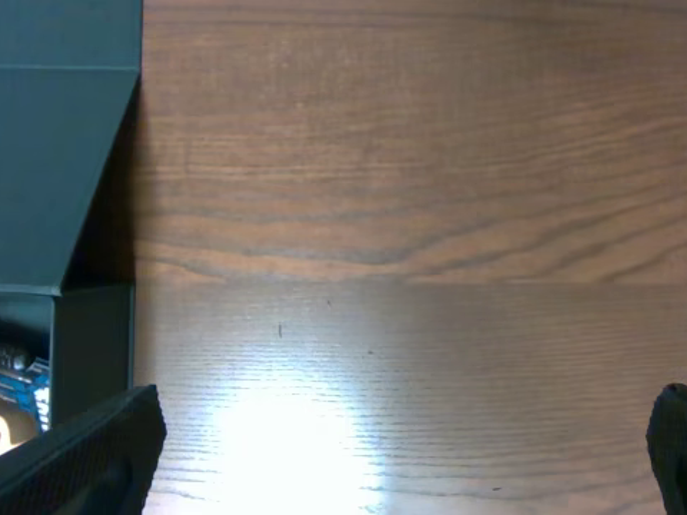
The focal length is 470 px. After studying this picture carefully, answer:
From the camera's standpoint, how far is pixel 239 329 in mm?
369

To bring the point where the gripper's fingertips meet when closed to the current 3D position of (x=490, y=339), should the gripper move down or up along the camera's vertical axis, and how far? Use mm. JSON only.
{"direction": "down", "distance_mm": 28}

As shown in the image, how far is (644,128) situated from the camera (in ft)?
1.055

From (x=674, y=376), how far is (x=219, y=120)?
15.54 inches

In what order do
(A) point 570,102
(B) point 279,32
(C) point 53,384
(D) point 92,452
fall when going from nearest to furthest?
1. (D) point 92,452
2. (C) point 53,384
3. (A) point 570,102
4. (B) point 279,32

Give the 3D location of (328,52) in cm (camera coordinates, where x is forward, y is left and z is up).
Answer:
(35.3, 1.1, 15.6)

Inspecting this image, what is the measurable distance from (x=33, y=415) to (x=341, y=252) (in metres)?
0.244

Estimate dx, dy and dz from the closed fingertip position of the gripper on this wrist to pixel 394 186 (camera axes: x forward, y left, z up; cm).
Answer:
(25.4, -3.1, 8.8)

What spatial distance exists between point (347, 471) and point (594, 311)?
0.738 ft

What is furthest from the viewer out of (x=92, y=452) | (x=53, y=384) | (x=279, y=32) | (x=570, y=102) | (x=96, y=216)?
(x=96, y=216)

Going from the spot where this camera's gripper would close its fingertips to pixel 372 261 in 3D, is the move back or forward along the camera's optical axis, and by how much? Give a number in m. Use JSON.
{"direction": "forward", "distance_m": 0.258}

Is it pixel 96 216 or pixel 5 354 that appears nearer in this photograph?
pixel 5 354

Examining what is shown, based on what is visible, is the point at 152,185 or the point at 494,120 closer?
the point at 494,120

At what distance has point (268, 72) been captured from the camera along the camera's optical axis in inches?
14.16

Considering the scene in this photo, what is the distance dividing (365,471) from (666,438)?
0.310m

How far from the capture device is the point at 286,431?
36.7 centimetres

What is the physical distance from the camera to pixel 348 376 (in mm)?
359

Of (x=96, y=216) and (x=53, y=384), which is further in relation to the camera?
(x=96, y=216)

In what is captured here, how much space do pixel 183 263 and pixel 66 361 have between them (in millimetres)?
106

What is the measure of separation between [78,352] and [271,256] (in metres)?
0.141

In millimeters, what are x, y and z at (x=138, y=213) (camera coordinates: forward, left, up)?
(378, 160, 34)

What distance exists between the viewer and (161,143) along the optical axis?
374 mm

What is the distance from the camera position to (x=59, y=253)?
0.964 feet

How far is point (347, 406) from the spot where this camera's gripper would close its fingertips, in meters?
0.277

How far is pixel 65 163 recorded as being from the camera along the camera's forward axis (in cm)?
33.4

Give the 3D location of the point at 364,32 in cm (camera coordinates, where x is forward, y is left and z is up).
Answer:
(34.8, -1.6, 17.0)

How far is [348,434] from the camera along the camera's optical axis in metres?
0.360
